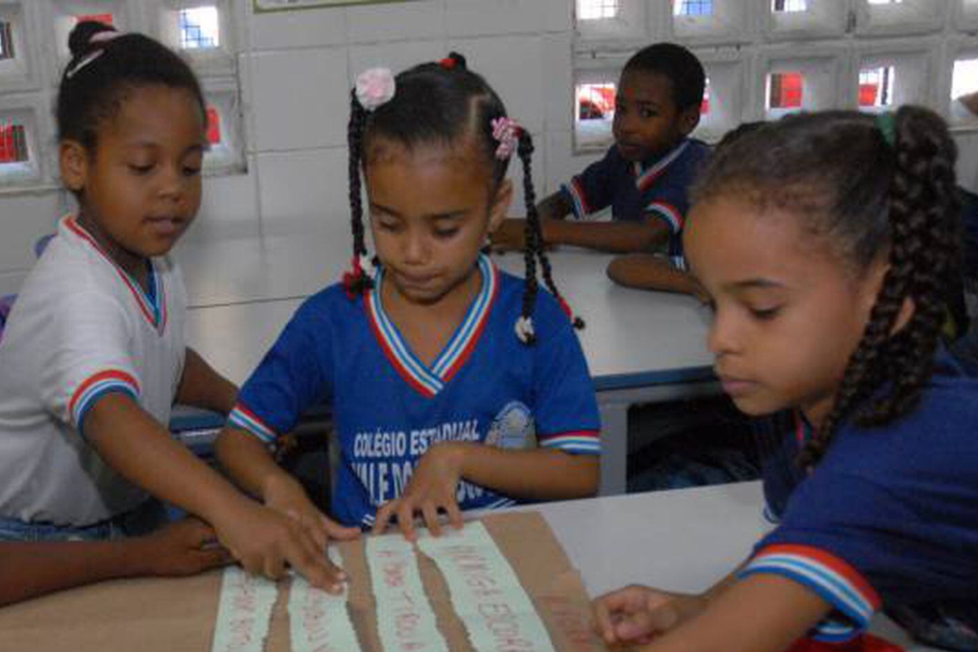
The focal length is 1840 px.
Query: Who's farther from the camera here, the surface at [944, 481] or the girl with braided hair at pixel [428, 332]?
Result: girl with braided hair at pixel [428, 332]
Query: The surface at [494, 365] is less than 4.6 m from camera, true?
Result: Yes
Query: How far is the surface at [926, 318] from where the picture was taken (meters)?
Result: 1.343
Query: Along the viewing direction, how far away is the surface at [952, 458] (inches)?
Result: 52.1
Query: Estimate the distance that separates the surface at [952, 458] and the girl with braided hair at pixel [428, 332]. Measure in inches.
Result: 28.2
